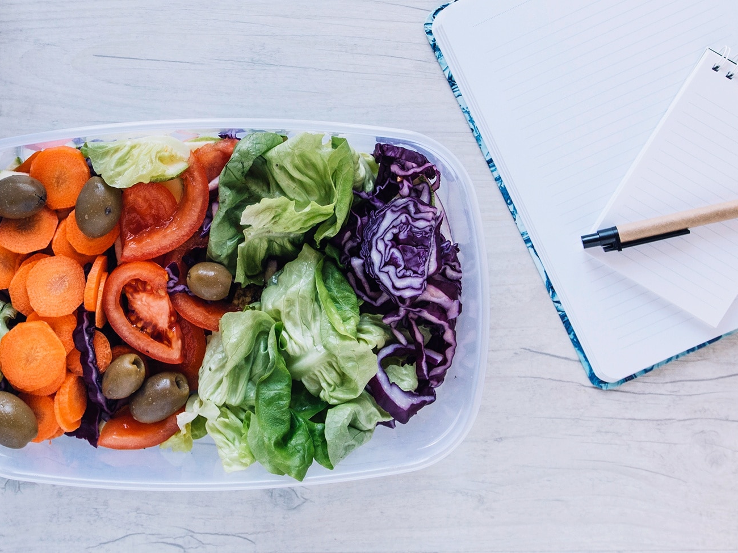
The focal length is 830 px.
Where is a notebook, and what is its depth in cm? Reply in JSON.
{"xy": [717, 168], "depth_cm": 44.9}
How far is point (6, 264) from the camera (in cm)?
42.4
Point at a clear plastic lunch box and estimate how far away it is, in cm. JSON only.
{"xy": [205, 458], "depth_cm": 44.9}
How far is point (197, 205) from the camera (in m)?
0.414
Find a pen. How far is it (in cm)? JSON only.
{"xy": [700, 217], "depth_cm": 43.7}
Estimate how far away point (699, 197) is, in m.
0.450
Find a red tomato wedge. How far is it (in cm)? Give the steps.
Pixel: (143, 311)
Edges: (120, 266), (171, 362)
Size in the image = √((171 − 120)² + (362 − 266)²) = 109 px
Actual size ≈ 5.5 cm
Depth = focal length × actual size ÷ size in the image = 830 × 5.5 ÷ 109 = 41.9 cm
